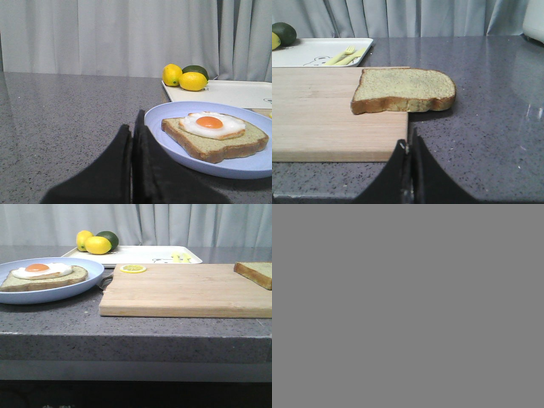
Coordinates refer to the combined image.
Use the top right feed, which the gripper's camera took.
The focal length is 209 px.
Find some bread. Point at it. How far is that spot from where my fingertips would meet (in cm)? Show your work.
Where the fingertips would meet: pixel (411, 154), depth ≈ 11.7 cm
Bread: pixel (404, 90), depth ≈ 28.4 cm
Forward = object depth - fingertip depth = 28.4 - 11.7 = 16.7 cm
Right of the fingertips ≈ -0.6 cm
Down from the fingertips ≈ -4.1 cm
Straight-line distance = √(forward² + right² + down²) = √(16.7² + (-0.6)² + (-4.1)²) = 17.2 cm
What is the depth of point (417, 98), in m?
0.266
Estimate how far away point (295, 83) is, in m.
0.350
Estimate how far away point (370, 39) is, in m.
0.636
